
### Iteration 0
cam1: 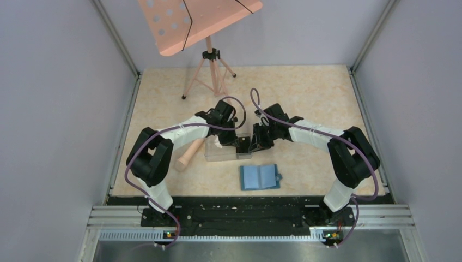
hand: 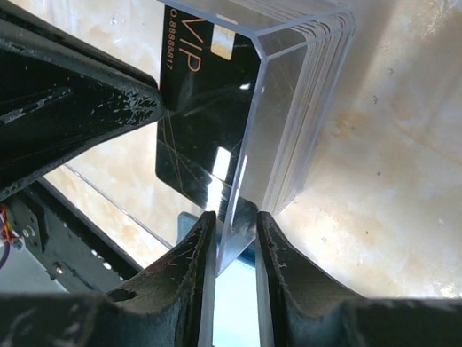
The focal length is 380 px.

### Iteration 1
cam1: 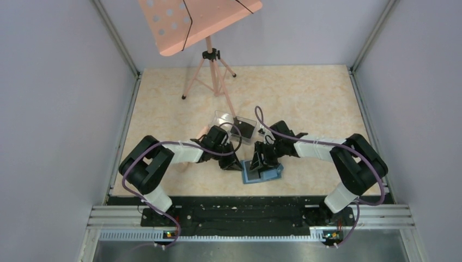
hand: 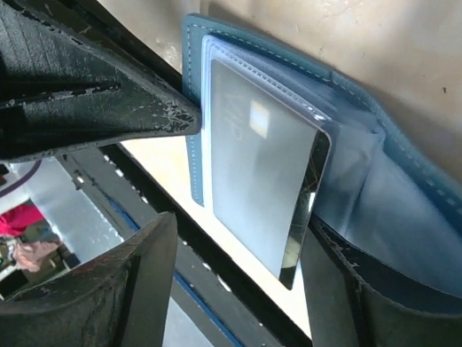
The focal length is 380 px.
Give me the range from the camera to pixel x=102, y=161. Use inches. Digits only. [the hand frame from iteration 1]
13.3
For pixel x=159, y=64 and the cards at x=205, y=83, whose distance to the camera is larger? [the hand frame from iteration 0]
pixel x=159, y=64
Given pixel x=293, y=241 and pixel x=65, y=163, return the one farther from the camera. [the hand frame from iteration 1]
pixel x=65, y=163
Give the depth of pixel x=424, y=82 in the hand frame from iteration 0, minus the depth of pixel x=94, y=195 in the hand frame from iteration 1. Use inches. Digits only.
-10.7
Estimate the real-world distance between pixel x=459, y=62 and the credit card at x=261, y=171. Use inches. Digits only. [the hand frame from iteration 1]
2.8
